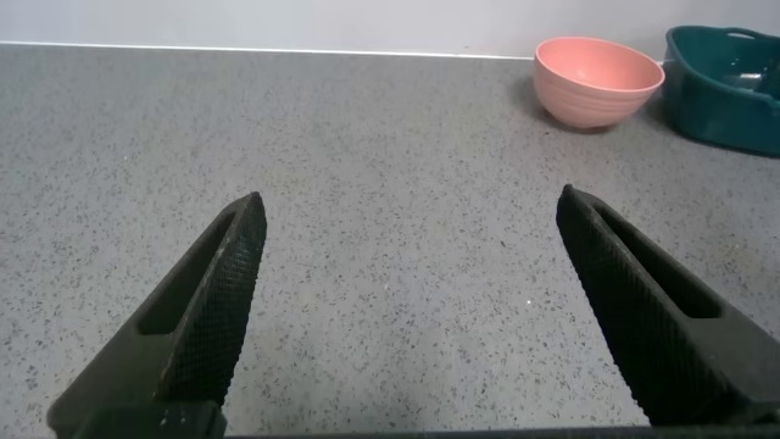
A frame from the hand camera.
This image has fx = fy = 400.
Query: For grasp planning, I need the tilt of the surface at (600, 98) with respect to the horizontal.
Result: 71°
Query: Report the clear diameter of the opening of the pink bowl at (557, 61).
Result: 13.5 cm
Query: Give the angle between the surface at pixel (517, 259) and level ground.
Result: 0°
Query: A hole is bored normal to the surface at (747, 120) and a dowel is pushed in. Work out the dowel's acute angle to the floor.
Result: 22°
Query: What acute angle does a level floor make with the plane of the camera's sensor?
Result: 44°
